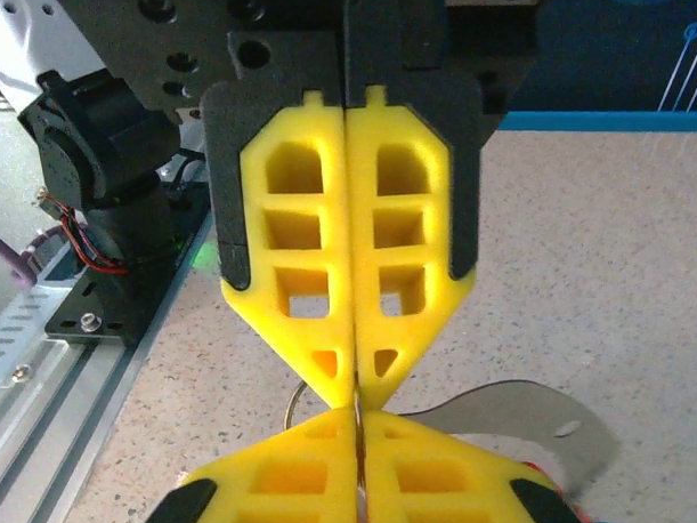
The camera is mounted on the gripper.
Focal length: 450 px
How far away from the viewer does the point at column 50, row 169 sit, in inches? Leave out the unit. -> 11.6
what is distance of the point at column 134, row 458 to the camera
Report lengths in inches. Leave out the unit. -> 10.0
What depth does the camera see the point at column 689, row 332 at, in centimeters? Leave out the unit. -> 30.6
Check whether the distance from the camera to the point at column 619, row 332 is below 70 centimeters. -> Yes.
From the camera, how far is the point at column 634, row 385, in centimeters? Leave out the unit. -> 27.7
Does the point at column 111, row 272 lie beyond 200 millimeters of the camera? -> Yes.
